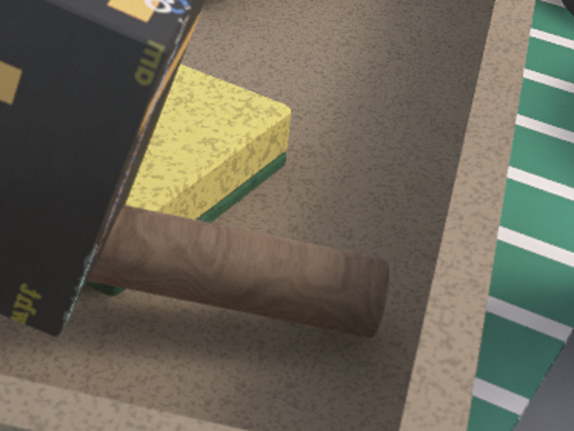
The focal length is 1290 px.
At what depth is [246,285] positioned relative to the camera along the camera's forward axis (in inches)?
15.10

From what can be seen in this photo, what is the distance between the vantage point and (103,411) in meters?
0.269

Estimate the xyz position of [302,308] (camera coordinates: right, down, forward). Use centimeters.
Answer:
(0.5, 2.8, 38.7)

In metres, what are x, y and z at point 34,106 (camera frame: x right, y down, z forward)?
(-0.060, -0.026, 0.306)

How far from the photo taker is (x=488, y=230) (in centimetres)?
33.8

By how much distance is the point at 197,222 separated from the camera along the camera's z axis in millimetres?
390

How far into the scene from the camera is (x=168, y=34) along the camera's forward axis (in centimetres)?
29.8

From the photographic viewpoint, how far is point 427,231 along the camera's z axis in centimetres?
46.4

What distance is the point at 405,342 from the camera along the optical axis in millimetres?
411

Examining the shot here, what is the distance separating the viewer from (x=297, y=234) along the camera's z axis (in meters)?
0.455

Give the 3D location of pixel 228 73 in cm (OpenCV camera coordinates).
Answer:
(-2.5, -6.0, 54.9)

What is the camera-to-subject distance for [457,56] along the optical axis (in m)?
0.581
